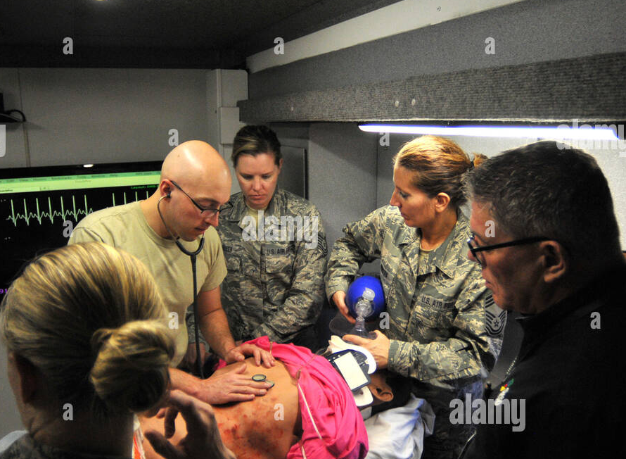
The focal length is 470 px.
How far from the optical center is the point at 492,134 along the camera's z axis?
162 centimetres

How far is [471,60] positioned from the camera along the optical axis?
134cm

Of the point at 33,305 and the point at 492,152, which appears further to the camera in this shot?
the point at 492,152

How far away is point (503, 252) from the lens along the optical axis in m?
1.15

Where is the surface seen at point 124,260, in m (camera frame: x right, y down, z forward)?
(-0.30, 0.05, 0.74)

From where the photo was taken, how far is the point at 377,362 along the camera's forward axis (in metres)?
1.81

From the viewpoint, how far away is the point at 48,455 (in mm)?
658

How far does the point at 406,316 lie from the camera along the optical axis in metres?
2.03

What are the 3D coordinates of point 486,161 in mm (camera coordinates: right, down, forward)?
(430, -166, 1238)

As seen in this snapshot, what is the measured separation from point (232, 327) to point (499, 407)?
1.70 meters

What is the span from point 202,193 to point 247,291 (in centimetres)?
91

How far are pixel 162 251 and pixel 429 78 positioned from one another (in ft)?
3.60

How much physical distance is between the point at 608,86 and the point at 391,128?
1136mm

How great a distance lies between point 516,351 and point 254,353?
3.98ft

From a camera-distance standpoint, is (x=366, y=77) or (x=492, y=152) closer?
(x=366, y=77)

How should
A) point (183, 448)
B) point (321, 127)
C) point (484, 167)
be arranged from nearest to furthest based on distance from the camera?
point (183, 448) < point (484, 167) < point (321, 127)

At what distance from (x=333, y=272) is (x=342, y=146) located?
0.82 meters

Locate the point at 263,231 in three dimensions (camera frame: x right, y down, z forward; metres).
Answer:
(-0.26, 0.01, 2.45)

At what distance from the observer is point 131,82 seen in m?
3.19

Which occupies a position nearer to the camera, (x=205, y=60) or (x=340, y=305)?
(x=340, y=305)

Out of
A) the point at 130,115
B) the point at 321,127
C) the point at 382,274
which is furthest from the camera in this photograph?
the point at 130,115

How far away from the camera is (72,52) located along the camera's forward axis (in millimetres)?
2986

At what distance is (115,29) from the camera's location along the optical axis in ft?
8.06
